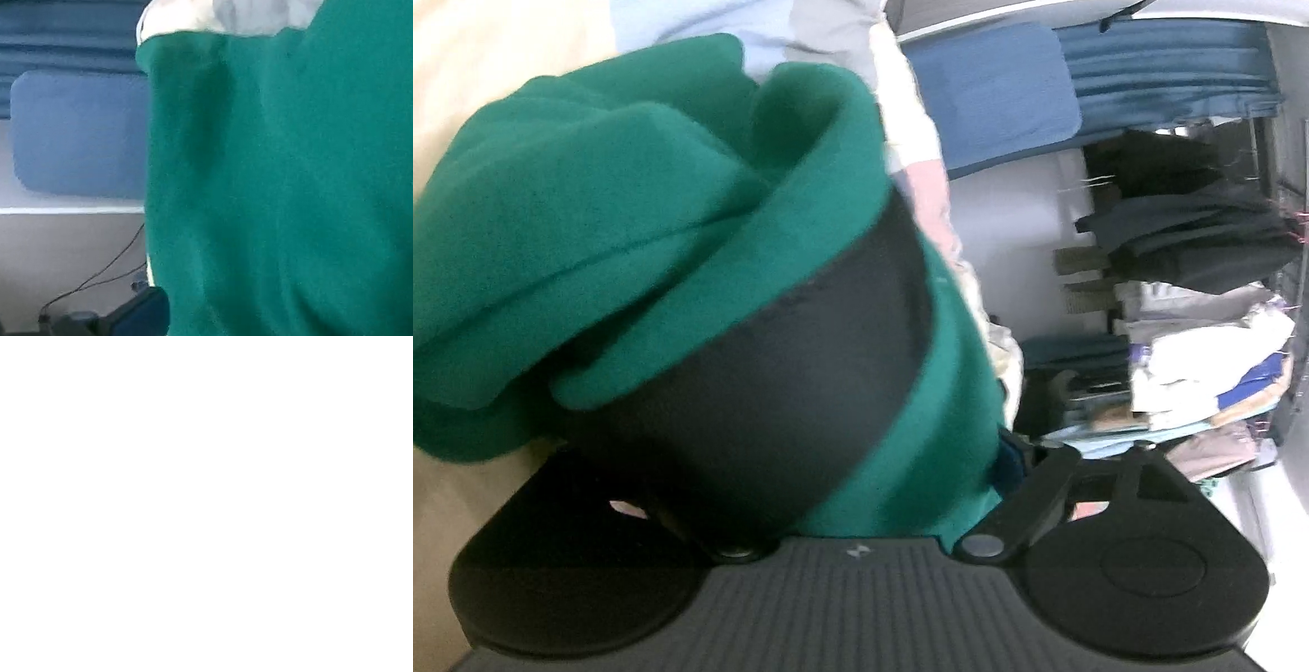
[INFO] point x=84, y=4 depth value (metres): 1.97
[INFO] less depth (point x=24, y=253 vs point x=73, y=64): point x=24, y=253
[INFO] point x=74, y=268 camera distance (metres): 1.48
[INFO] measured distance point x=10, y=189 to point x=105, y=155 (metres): 0.40
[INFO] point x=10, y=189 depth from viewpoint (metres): 1.46
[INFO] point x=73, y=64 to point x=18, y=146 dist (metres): 0.72
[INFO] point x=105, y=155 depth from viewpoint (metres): 1.37
